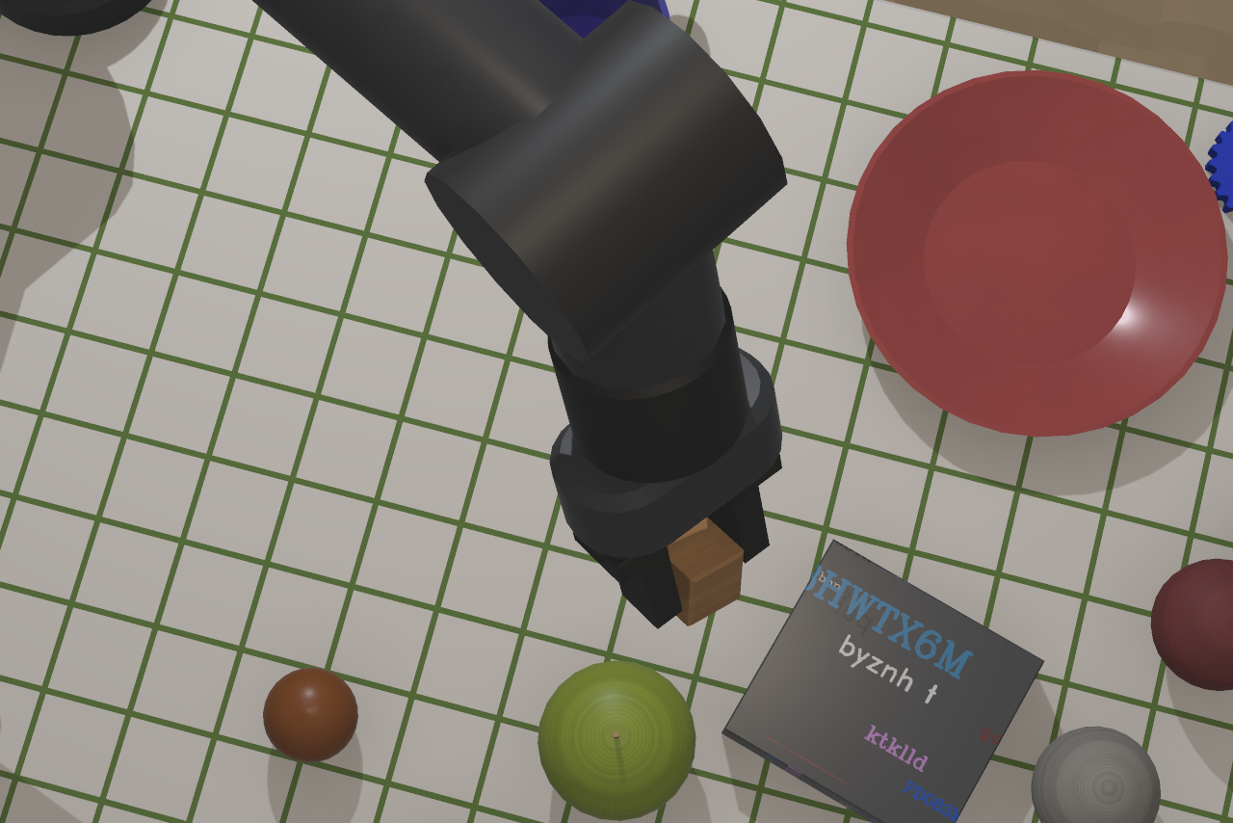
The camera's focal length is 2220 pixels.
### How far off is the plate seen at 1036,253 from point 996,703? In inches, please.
8.7

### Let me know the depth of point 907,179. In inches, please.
42.0

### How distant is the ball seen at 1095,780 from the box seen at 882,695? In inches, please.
3.9

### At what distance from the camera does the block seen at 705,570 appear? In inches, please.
35.1

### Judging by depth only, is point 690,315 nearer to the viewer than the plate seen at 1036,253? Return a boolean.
True

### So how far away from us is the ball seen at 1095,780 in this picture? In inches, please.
38.0

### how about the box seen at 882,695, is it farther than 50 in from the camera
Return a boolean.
False

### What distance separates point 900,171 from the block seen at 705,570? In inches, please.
10.6

